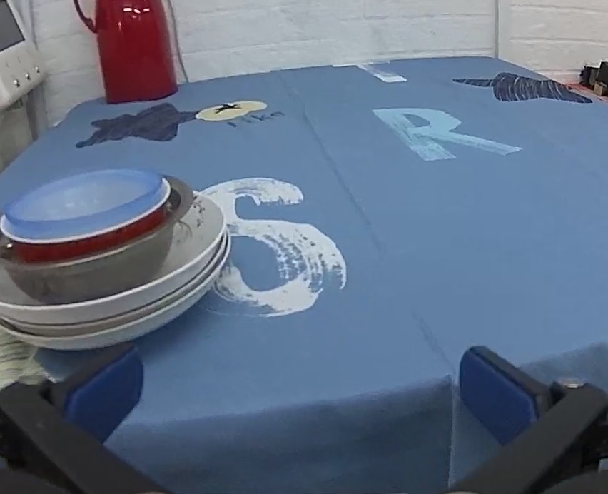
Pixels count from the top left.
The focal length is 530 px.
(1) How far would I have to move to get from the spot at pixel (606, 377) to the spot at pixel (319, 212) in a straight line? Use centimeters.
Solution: Approximately 26.7 centimeters.
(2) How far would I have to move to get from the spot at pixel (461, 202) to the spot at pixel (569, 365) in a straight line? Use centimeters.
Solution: Approximately 20.7 centimeters.
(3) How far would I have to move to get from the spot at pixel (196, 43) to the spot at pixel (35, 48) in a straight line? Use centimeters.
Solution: Approximately 33.3 centimeters.
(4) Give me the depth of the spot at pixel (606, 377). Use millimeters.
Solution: Approximately 276 millimeters.
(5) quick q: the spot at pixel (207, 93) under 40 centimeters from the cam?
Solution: No.
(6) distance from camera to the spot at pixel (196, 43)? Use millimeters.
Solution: Approximately 995 millimeters.
